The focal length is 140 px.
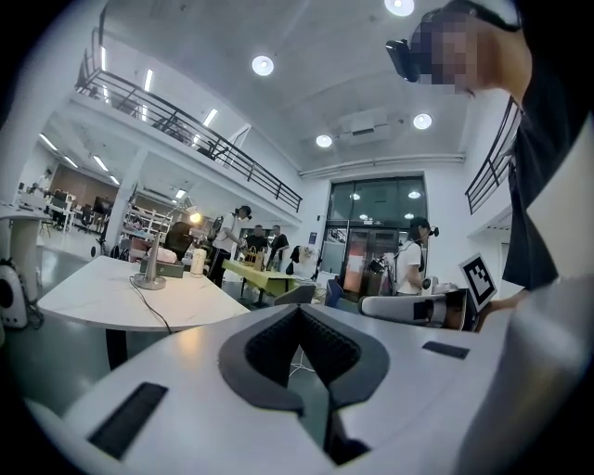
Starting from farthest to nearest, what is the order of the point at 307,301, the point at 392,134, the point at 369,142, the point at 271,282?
the point at 369,142 > the point at 392,134 > the point at 271,282 > the point at 307,301

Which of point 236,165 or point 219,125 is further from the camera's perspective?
point 219,125

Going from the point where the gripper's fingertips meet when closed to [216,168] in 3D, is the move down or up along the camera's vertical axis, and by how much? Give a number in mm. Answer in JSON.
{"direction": "up", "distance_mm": 1695}

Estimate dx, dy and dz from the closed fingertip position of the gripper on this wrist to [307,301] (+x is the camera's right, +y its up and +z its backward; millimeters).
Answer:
(90, -523, -1093)

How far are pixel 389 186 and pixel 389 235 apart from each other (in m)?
1.799

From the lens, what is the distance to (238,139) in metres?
4.165

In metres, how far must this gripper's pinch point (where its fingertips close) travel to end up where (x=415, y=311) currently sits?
0.134

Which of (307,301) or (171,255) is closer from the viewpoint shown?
(171,255)

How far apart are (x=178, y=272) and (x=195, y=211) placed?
38.0 cm

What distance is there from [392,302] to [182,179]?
4.843 meters

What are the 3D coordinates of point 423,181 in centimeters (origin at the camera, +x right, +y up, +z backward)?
(425.9, 189.1, -357.9)

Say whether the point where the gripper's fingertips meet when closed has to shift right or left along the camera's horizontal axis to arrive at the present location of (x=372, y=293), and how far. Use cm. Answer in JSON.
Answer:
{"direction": "right", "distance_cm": 236.3}

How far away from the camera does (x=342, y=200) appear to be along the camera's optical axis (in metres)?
5.261

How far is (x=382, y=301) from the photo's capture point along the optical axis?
0.138 m

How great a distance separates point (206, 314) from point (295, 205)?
18.365 feet

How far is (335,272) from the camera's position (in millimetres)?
4668

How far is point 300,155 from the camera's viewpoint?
17.972ft

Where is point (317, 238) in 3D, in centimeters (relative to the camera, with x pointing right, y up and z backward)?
(77.3, -5.2, -511.2)

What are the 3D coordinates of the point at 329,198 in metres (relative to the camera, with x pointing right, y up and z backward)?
(1.291, 1.550, -5.451)

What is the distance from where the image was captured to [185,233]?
5.392 ft

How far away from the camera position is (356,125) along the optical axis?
3.178 m

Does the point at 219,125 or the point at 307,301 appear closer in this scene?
the point at 307,301

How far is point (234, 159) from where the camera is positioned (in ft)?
11.927

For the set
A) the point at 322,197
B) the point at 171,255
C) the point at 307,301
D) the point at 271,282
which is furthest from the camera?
the point at 322,197

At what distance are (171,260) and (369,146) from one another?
5.794 metres

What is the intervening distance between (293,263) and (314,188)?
3.214m

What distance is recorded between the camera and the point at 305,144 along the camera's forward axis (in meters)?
5.066
